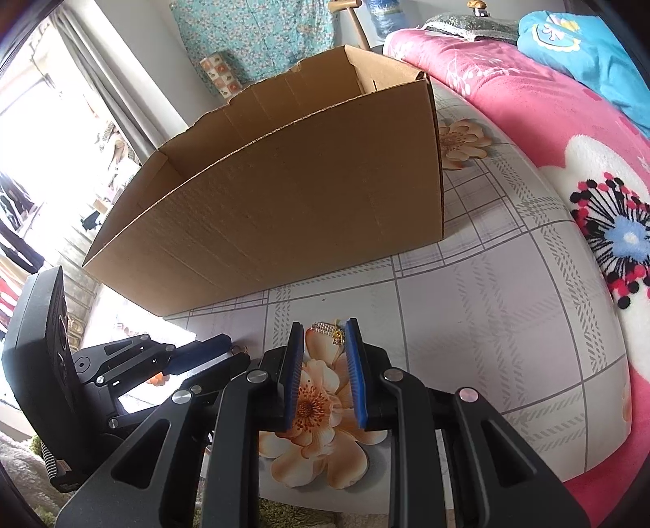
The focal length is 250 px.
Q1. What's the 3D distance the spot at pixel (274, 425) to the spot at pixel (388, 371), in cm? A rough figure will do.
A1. ~4 centimeters

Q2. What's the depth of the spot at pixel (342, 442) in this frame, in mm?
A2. ~118 millimeters

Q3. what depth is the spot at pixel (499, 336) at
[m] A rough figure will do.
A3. ~0.11 meters

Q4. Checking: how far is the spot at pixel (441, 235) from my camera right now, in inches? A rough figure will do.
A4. ~6 inches

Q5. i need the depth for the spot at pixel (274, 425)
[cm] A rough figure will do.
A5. ~7 centimeters

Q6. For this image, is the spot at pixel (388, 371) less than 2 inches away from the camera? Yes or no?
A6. No

